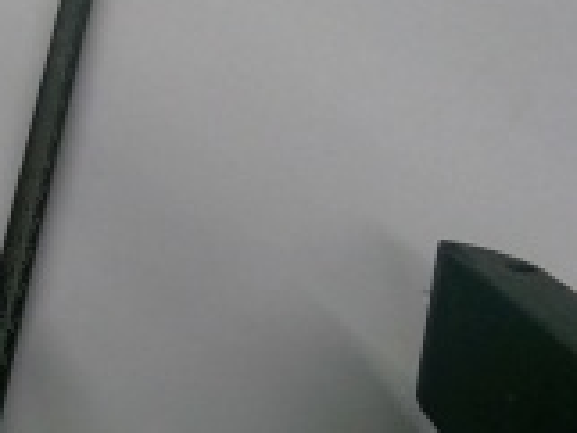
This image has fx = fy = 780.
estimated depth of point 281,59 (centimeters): 14
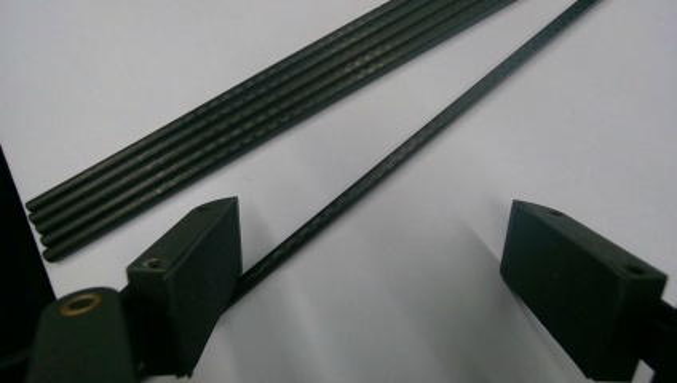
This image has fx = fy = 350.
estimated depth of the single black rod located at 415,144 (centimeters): 12
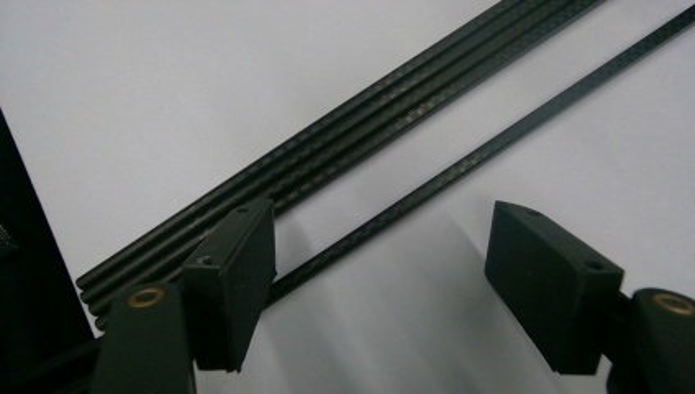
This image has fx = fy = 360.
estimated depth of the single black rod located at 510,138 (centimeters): 12
